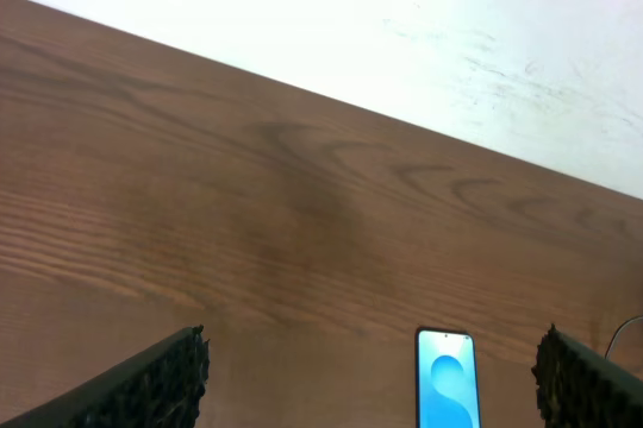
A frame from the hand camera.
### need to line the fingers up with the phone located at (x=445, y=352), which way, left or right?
Right, no doubt.

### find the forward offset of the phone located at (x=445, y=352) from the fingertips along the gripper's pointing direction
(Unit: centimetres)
27 cm or so.

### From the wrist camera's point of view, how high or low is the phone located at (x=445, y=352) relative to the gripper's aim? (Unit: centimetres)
Target offset 27 cm down.

